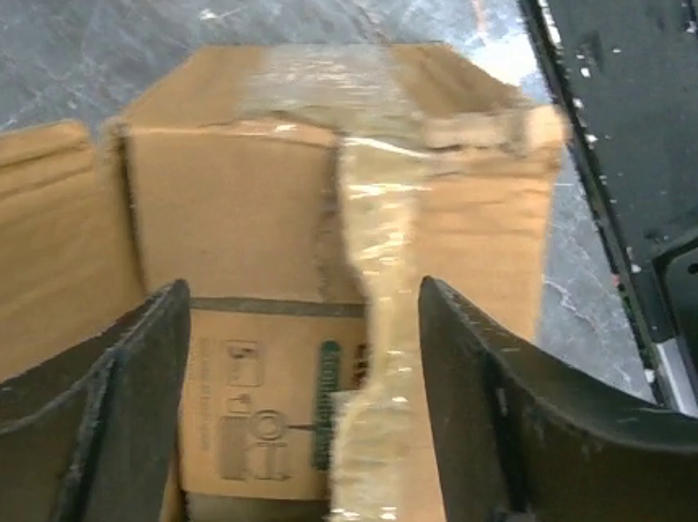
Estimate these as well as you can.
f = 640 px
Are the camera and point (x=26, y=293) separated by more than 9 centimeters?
Yes
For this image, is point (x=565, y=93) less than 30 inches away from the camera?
Yes
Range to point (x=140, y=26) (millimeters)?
Approximately 265 millimeters
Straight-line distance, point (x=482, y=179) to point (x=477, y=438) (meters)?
Approximately 0.078 meters
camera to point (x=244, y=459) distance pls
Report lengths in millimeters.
Approximately 225 millimeters
